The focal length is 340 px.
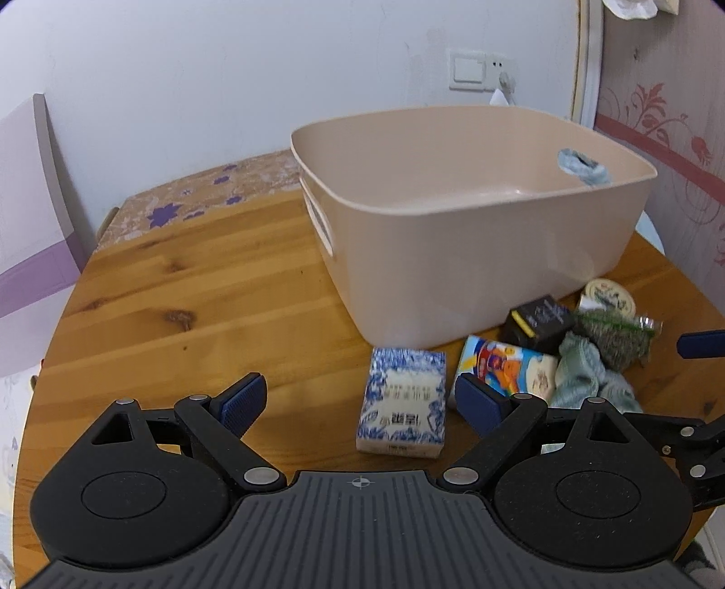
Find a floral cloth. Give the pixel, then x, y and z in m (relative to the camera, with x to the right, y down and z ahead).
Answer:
(204,200), at (-0.237, -0.148, 0.457)

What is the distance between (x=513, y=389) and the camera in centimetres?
18.2

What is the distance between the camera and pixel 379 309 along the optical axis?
0.195m

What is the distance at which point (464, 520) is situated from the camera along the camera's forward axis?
48mm

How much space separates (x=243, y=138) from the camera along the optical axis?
54.6 cm

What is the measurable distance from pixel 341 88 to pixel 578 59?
630mm

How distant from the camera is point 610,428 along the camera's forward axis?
0.231 ft

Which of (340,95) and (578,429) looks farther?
(340,95)

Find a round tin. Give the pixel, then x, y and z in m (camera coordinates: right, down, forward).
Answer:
[610, 297], at (0.208, -0.001, 0.229)

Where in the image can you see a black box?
[537,320]

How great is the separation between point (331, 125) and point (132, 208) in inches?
16.59

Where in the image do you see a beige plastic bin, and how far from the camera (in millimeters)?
[476,227], 152 millimeters

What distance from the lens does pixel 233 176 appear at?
0.511 metres

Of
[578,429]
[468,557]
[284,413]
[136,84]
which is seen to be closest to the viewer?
[468,557]

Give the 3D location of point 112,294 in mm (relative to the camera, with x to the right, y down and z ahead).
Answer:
(-286, -5, 312)

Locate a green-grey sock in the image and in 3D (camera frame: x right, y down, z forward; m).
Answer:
[585, 376], at (0.124, 0.044, 0.155)

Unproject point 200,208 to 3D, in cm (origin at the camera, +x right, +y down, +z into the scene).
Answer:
(-23.1, -12.9, 43.6)

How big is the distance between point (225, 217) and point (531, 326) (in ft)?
1.219

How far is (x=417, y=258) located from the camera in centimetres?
16.0

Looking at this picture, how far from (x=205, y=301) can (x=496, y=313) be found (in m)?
0.246

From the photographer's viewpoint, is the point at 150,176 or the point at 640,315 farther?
the point at 150,176

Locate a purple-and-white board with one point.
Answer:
(27, 190)

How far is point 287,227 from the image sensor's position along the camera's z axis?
37.0 centimetres
